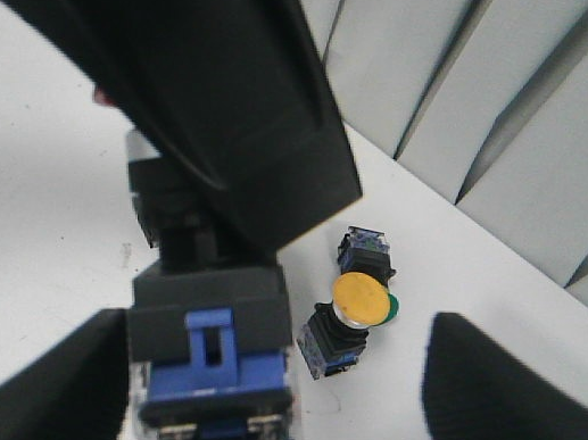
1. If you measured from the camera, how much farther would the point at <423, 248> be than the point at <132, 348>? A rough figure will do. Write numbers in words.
forty-three centimetres
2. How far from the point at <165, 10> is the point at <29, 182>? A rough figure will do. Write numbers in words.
thirty-nine centimetres
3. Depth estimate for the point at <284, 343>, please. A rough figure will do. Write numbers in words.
ten centimetres
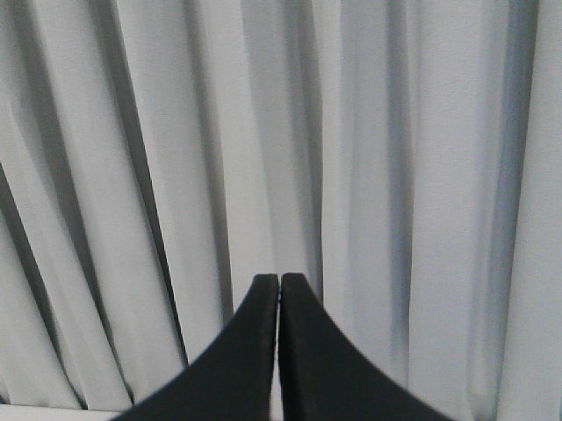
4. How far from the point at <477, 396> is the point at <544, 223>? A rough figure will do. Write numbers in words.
twenty-nine centimetres
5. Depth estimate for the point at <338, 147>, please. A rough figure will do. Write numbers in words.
fifty centimetres
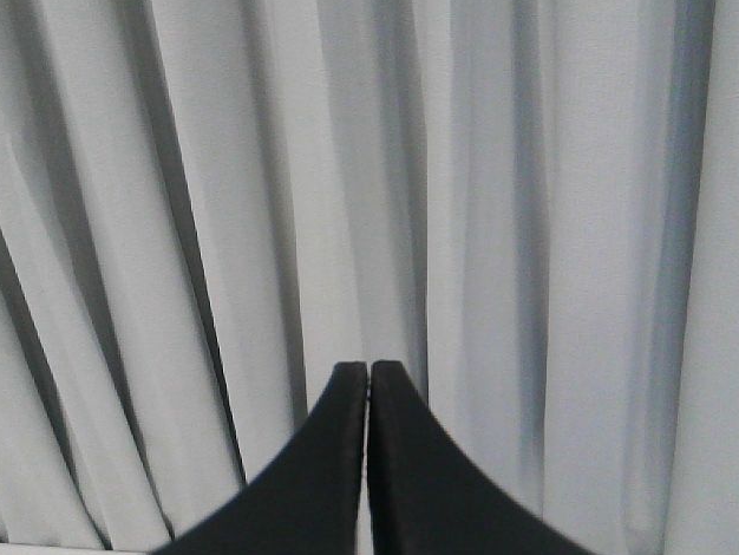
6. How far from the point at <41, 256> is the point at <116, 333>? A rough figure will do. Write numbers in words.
twelve centimetres
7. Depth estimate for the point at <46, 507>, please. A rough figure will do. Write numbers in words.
seventy-five centimetres
